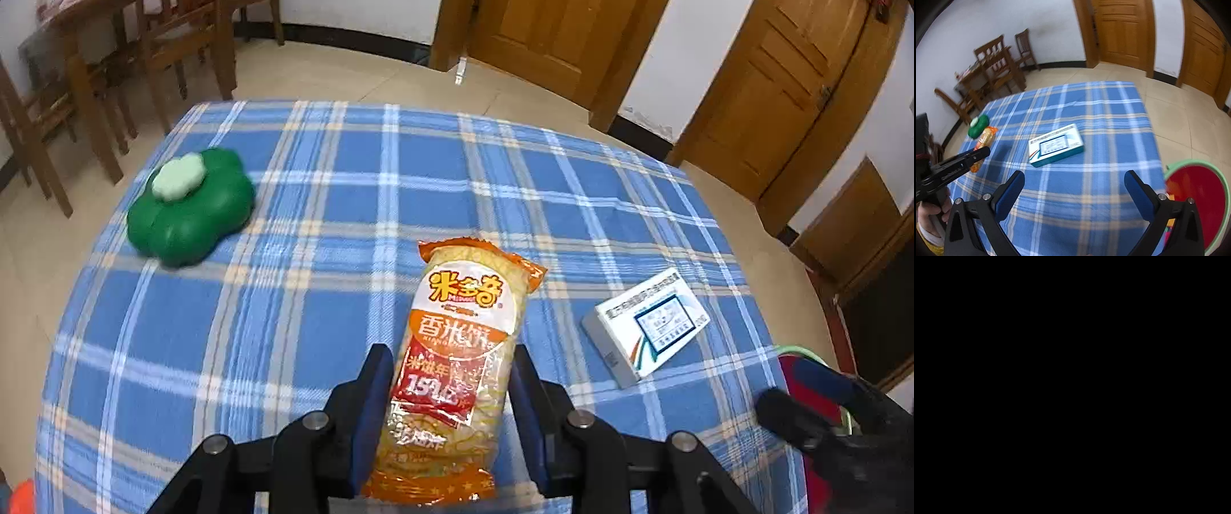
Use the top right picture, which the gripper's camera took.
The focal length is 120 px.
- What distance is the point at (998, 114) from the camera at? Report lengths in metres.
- 0.334 metres.
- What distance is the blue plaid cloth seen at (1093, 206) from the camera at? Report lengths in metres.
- 0.140 metres.
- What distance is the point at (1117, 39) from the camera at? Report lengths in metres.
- 1.247 metres.
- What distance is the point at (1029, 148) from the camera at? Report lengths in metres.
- 0.198 metres.
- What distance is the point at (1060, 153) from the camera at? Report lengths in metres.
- 0.182 metres.
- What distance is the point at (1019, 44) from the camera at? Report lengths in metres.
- 1.643 metres.
